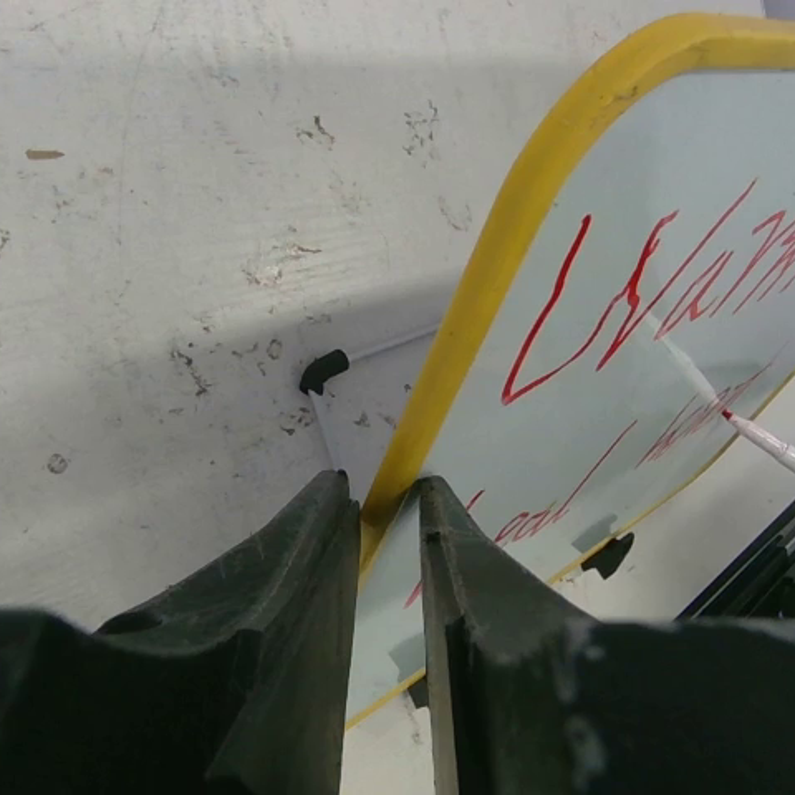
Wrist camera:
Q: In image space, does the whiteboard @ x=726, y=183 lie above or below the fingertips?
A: Above.
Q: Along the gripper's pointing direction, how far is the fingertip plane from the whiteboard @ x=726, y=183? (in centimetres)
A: ~4.0 cm.
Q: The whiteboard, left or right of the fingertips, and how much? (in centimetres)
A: 6.6 cm right.
